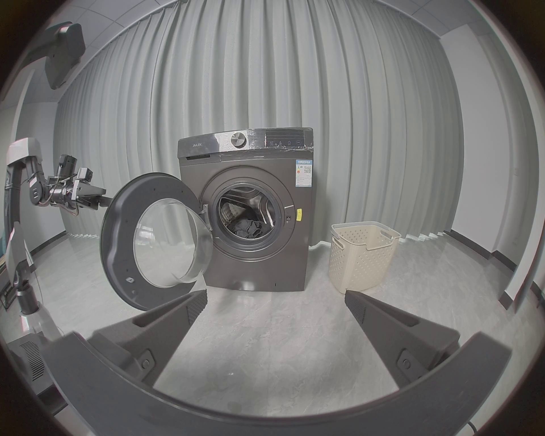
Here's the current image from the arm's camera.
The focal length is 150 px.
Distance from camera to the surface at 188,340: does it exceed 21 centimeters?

yep

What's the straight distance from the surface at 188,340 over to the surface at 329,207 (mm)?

1287 millimeters

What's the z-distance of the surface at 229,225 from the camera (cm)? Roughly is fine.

79 centimeters

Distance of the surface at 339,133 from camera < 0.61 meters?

nope

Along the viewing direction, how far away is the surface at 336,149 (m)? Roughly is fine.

1.03 meters

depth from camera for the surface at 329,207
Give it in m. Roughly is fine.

1.20 meters

